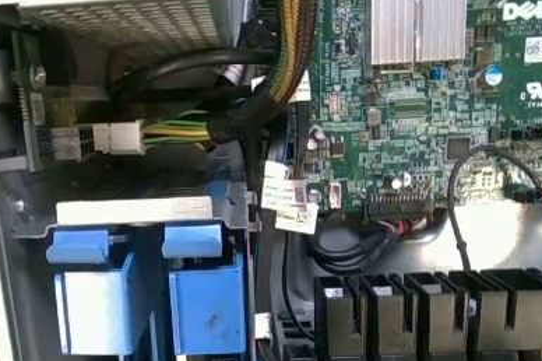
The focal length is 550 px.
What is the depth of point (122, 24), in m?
0.17
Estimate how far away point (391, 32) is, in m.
0.26
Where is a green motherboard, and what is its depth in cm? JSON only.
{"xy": [477, 25], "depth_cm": 26.3}
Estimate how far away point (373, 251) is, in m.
0.28
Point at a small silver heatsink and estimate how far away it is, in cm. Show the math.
Position in the image: (418, 2)
Opposite edges: (370, 13), (465, 13)
Size in pixels = 465 - 370 = 95 px
Real size ~ 4.4 cm
Depth = focal length * real size / size in pixels = 550 * 4.4 / 95 = 25.5 cm
